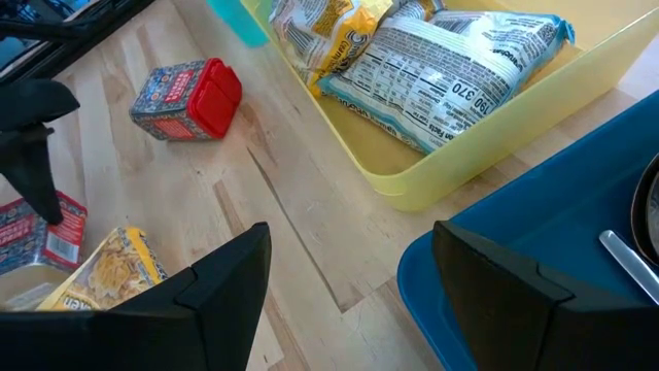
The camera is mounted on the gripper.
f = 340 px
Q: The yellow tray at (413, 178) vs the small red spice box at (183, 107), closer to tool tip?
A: the yellow tray
